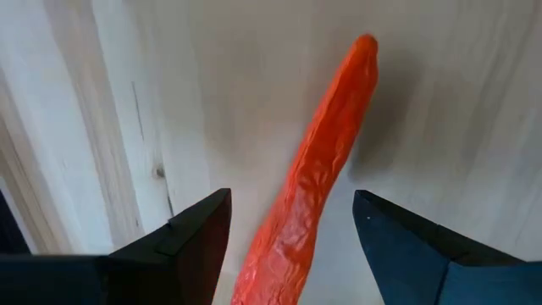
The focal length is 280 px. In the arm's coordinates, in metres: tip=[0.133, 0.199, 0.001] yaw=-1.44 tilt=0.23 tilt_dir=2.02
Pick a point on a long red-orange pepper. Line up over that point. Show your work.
Long red-orange pepper: at (272, 279)
Going straight down, the gripper lands at: (298, 202)
Gap right in the image: about -0.008 m
Gap up in the image: about -0.028 m
Image right, in the arm's axes = (cos(yaw), sin(yaw)) = (cos(-1.44), sin(-1.44)) = (0.130, -0.991)
Image up, in the arm's axes = (-sin(yaw), cos(yaw)) = (0.991, 0.130)
Move = gap right * image right + gap up * image up = -0.008 * (0.130, -0.991) + (-0.028) * (0.991, 0.130) = (-0.029, 0.004) m
Goal = tip + move = (0.133, 0.199) + (-0.029, 0.004) = (0.104, 0.203) m
Distance to move = sqrt((-0.029)^2 + 0.004^2) = 0.029 m
Lined up before moving (within 0.02 m)? 0.029 >= 0.02, so no
